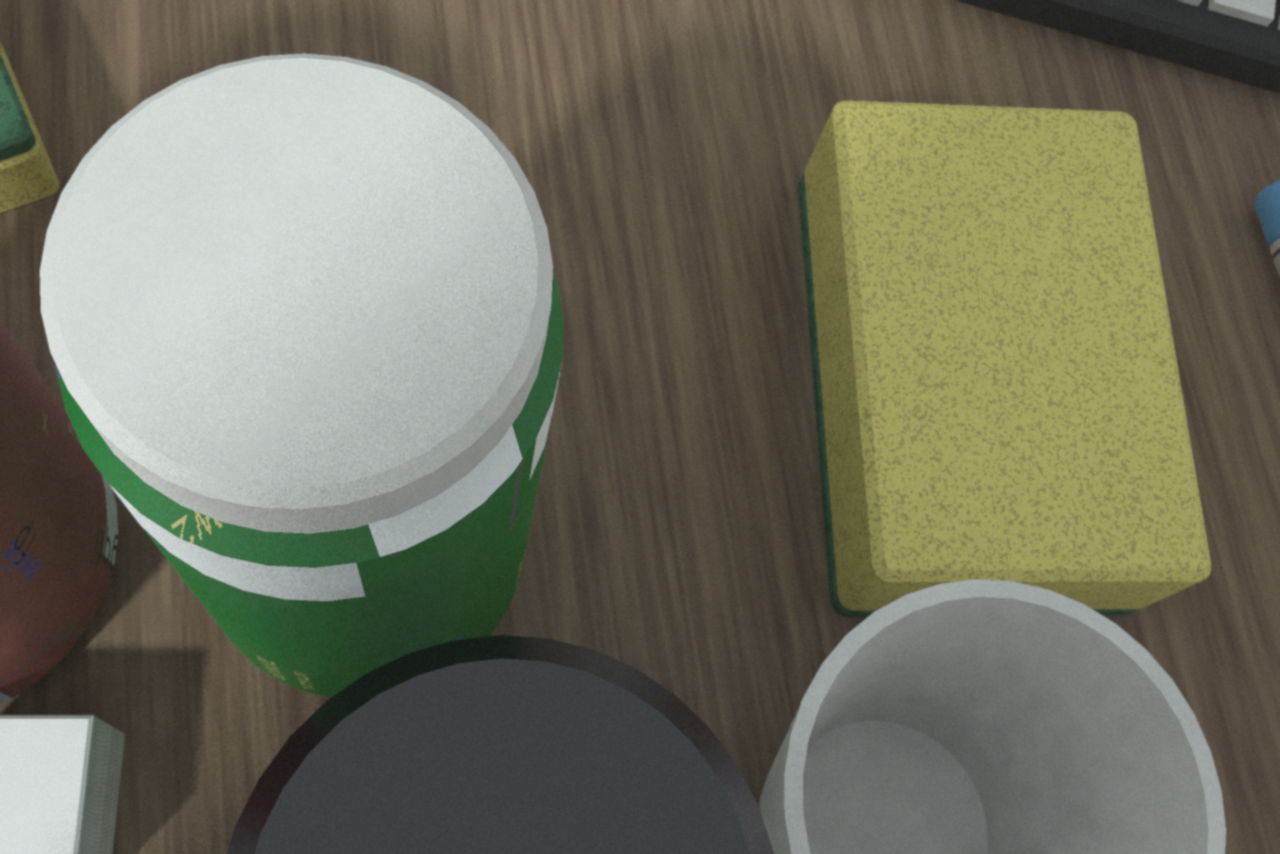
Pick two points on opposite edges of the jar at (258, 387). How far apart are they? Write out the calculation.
Physical size ~ 6.5 cm
Edges: (87, 454), (553, 273)
Size in pixels = sqrt((553 - 87)**2 + (454 - 273)**2) = 500 px
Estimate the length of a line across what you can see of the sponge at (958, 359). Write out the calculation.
Physical size ~ 7.8 cm
Edges: (812, 371), (1173, 343)
Size in pixels = sqrt((1173 - 812)**2 + (371 - 343)**2) = 362 px
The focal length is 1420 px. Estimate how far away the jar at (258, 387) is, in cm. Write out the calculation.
Distance = focal length * physical size / size in pixels = 1420 * 6.5 / 500 = 18.5 cm
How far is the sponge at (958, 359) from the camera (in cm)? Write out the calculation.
Distance = focal length * physical size / size in pixels = 1420 * 7.8 / 362 = 30.6 cm
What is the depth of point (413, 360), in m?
0.173
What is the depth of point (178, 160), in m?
0.178
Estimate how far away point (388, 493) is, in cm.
17.0
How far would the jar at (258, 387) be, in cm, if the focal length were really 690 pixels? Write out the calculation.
Distance = focal length * physical size / size in pixels = 690 * 6.5 / 500 = 9.0 cm
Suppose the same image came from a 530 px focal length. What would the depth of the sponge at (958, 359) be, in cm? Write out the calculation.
Distance = focal length * physical size / size in pixels = 530 * 7.8 / 362 = 11.4 cm
